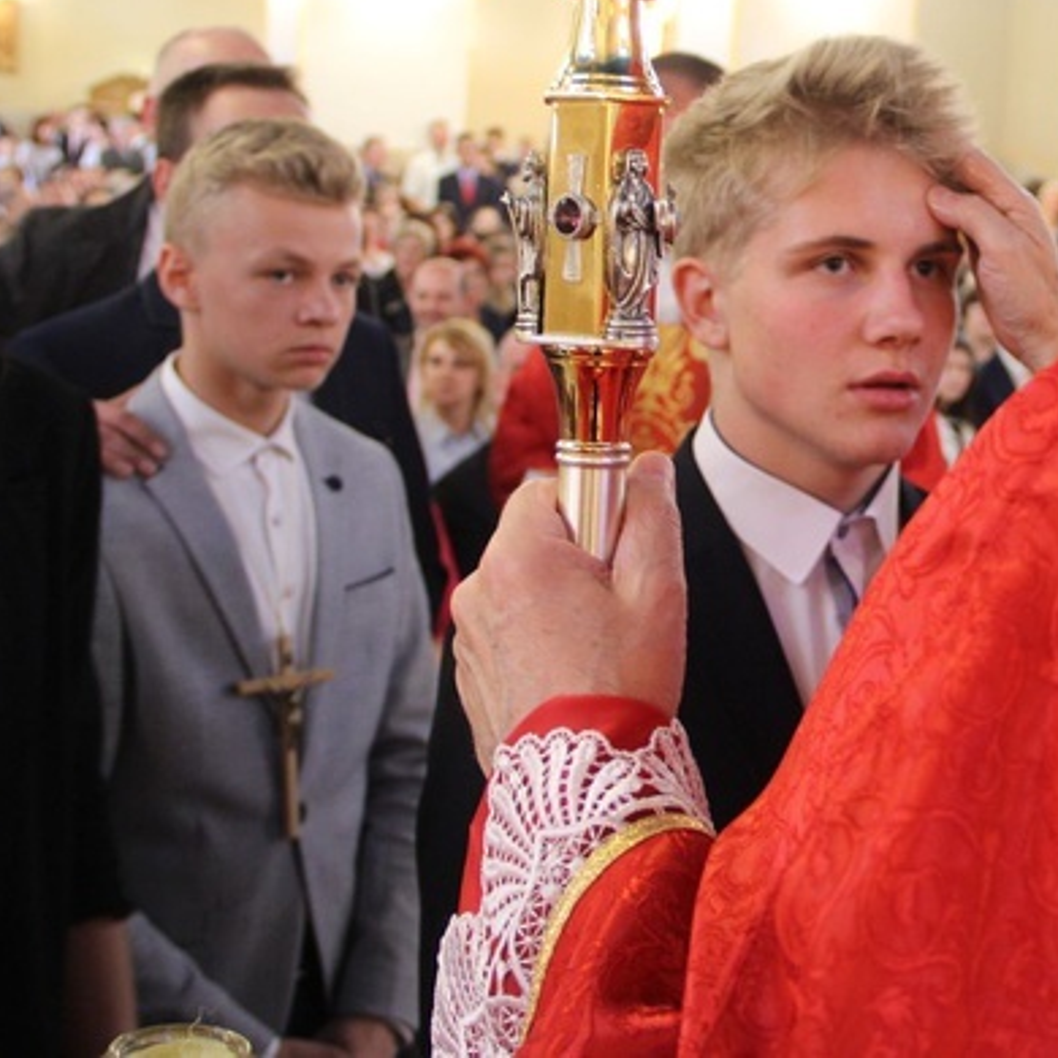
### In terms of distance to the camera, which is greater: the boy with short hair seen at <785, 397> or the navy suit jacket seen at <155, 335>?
The navy suit jacket is the farther one.

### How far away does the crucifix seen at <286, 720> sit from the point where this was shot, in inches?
It's roughly 92.6 in from the lens.

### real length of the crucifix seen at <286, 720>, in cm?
Roughly 16.9 cm.

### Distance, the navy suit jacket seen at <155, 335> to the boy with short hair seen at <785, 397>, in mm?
It's about 1059 mm.

